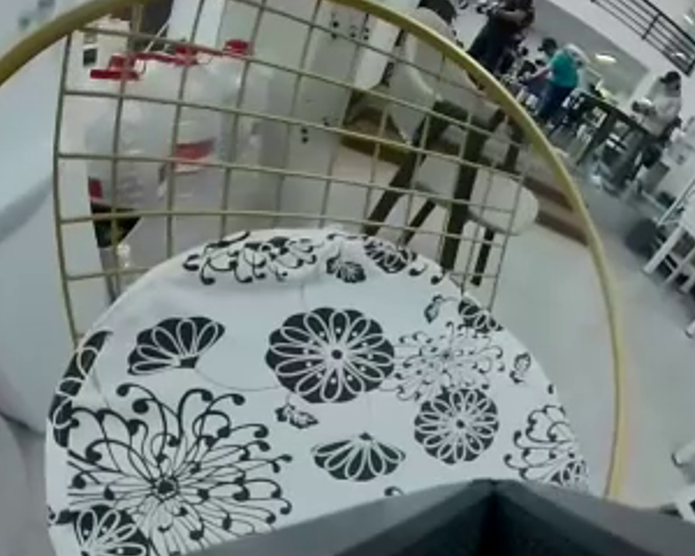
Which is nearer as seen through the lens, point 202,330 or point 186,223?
point 202,330

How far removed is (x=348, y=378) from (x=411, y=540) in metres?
0.243

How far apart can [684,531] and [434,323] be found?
0.313 meters

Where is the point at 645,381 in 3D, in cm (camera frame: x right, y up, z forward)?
(130.4, -46.9, 114.0)

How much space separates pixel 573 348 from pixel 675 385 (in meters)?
0.677

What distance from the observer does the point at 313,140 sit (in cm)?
165.9

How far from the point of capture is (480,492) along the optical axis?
0.274ft

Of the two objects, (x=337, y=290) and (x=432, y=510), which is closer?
(x=432, y=510)

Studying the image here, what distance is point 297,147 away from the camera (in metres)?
1.562

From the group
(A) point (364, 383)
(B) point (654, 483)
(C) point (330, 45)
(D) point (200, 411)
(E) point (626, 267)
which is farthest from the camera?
(E) point (626, 267)

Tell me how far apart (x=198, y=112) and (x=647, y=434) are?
1929 millimetres

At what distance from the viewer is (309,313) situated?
0.313m

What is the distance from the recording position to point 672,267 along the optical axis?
2.124 m

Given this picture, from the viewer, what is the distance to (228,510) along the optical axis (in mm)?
218

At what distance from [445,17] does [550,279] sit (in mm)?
2299

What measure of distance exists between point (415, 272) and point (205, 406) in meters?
0.213

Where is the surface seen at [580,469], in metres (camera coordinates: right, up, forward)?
(0.204, -0.183, 0.247)

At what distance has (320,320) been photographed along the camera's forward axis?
0.316 m

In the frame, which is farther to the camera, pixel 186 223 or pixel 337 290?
pixel 186 223

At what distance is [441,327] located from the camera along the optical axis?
35.2 centimetres

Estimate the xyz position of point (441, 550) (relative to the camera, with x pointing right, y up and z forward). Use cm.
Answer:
(1.7, -6.5, 6.9)

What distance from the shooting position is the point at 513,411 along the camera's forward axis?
0.981ft

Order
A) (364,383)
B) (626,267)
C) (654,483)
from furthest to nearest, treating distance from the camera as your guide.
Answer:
(626,267)
(654,483)
(364,383)
